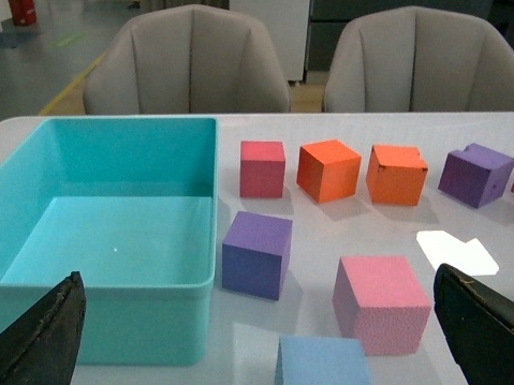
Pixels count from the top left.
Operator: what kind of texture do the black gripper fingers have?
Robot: fine ridged lines
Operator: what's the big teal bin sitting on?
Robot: the teal bin is sitting on a pale table.
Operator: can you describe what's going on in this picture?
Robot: a bunch of colorful blocks in red, orange, purple, pink and blue are spread over a light table beside an open teal bin. two grey chairs are behind the table, and black gripper fingers poke in from the bottom corners.
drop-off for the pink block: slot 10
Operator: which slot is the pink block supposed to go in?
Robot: slot 10
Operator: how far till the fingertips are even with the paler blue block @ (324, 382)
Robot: approx. 4.0 inches
